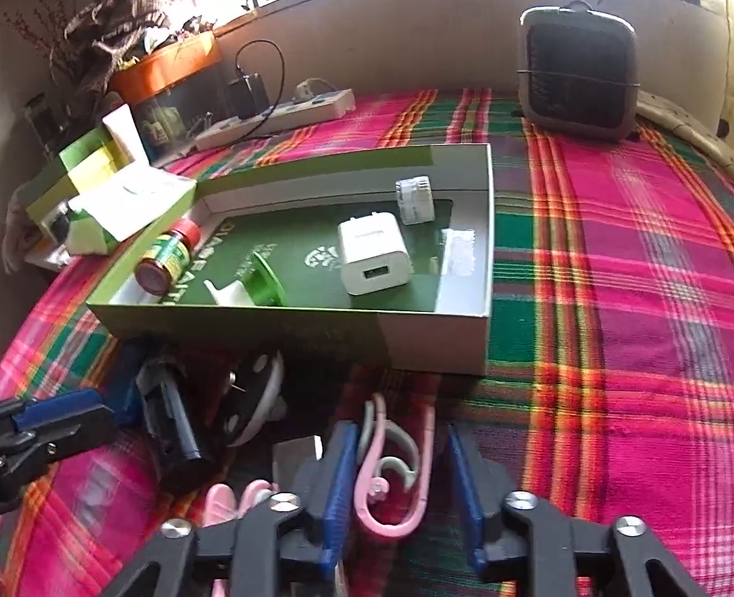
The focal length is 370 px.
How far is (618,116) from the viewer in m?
0.249

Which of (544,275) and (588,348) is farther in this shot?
(544,275)

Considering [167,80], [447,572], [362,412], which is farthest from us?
[167,80]

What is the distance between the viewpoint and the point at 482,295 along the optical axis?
166 millimetres

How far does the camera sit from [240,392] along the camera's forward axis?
0.450 ft

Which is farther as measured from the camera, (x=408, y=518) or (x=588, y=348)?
(x=588, y=348)

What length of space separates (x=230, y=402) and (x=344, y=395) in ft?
0.158

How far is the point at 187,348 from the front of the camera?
0.614 feet

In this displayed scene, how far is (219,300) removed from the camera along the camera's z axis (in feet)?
0.519

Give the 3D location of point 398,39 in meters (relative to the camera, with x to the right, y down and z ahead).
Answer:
(0.040, -0.417, 0.480)

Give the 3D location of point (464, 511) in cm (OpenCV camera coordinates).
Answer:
(2.3, 5.2, 7.7)

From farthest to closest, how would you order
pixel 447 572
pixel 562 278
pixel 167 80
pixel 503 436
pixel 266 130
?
pixel 167 80, pixel 266 130, pixel 562 278, pixel 503 436, pixel 447 572

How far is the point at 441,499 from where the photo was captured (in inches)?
4.26

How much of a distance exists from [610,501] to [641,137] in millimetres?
382

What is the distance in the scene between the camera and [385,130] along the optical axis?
0.371 meters

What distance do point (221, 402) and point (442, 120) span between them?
0.358 meters

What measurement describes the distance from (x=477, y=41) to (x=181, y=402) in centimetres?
57.0

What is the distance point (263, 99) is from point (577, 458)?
23.09 inches

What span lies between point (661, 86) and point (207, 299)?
605mm

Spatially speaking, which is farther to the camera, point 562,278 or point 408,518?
point 562,278

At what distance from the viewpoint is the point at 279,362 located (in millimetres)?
137

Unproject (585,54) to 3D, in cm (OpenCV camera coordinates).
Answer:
(18.6, -22.8, 23.2)

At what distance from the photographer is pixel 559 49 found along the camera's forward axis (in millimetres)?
244
